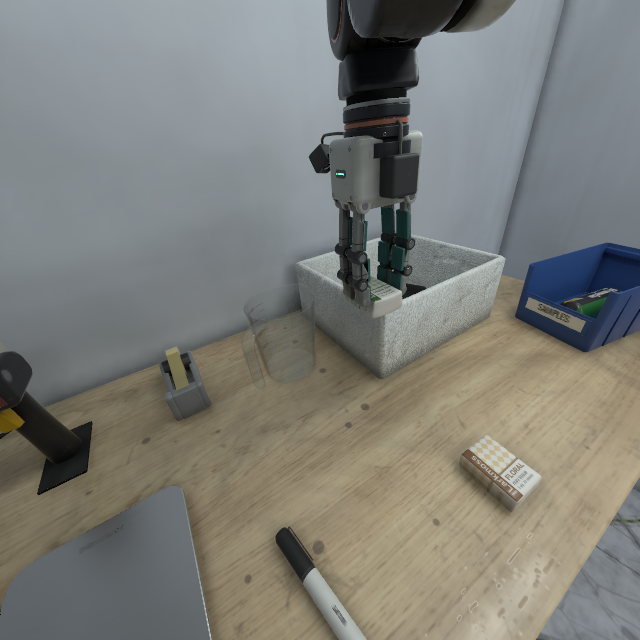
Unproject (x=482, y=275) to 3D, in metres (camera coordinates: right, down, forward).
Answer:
(0.309, -0.085, 0.530)

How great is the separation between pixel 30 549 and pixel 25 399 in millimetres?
171

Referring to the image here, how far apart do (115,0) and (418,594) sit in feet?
2.546

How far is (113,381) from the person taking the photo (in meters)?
0.558

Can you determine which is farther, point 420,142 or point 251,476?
point 251,476

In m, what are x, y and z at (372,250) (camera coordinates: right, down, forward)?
(0.137, -0.181, 0.726)

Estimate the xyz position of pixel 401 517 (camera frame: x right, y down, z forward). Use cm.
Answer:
(9.2, 22.4, 31.5)

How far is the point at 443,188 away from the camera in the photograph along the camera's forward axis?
841 mm

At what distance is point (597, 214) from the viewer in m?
0.883

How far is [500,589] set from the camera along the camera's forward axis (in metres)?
0.259

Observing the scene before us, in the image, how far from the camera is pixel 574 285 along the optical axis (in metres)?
0.644

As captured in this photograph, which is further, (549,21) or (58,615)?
(549,21)

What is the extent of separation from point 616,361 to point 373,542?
52.2 centimetres

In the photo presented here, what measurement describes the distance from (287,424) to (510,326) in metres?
0.507

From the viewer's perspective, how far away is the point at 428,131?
0.724m

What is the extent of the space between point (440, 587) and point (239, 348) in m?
0.494

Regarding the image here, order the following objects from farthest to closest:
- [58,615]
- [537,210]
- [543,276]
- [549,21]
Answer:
[537,210]
[549,21]
[543,276]
[58,615]

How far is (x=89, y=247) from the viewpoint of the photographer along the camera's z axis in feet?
1.499

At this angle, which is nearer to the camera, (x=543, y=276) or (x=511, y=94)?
(x=543, y=276)

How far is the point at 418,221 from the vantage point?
842 millimetres

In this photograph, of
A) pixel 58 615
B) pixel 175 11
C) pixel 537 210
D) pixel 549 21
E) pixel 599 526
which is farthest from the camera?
pixel 537 210

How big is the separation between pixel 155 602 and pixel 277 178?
638 millimetres

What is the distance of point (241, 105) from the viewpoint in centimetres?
48.7
